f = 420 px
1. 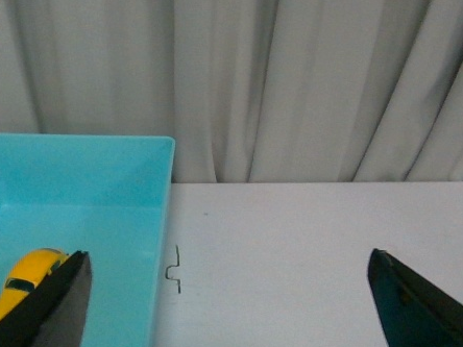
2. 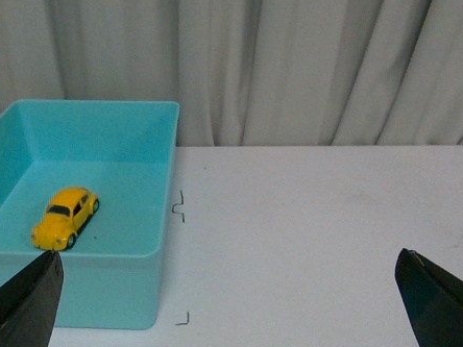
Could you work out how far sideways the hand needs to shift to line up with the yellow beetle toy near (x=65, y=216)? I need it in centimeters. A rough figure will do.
left by 14 cm
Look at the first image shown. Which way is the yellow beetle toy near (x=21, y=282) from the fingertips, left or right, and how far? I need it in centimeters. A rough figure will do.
left by 16 cm
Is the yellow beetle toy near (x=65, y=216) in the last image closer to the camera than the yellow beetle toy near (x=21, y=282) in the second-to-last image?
no
